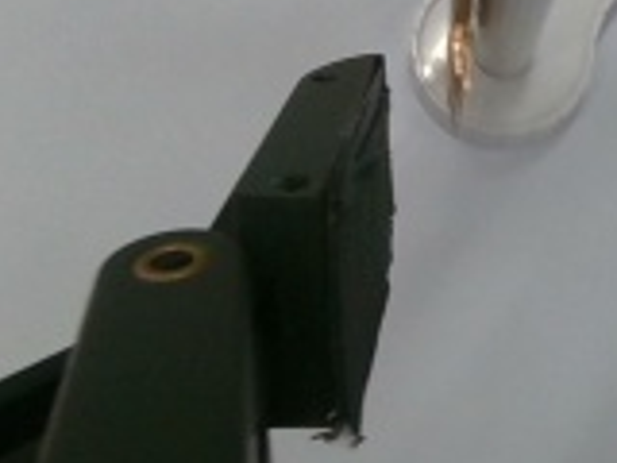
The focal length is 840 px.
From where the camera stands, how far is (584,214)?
10.06 inches

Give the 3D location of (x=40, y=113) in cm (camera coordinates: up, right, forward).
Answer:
(3.7, -8.1, 28.2)

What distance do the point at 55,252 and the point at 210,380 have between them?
0.219m

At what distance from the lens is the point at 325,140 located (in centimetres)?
8.8

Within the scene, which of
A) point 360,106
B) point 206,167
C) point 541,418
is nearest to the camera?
point 360,106

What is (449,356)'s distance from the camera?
0.836 feet

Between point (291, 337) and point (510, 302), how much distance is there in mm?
182

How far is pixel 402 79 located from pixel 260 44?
47 millimetres

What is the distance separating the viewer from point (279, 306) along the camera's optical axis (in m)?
0.083

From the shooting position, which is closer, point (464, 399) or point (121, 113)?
point (464, 399)

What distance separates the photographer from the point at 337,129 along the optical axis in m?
0.090

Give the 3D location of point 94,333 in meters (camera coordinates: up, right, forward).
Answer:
(-0.008, -0.016, 0.072)

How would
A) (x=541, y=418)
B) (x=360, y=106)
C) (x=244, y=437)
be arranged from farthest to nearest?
(x=541, y=418) → (x=360, y=106) → (x=244, y=437)

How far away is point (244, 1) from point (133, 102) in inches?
1.87

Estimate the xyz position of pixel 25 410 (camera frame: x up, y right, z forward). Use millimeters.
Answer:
(-15, -23, 78)

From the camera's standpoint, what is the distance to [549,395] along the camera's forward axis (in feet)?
0.817

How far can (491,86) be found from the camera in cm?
25.5

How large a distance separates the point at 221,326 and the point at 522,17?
16.6 centimetres

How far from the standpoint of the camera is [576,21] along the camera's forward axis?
0.257 metres

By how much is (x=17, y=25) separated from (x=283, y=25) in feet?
0.274

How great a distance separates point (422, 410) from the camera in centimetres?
25.3

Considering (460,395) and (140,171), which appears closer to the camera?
(460,395)

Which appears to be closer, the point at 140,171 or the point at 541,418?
the point at 541,418
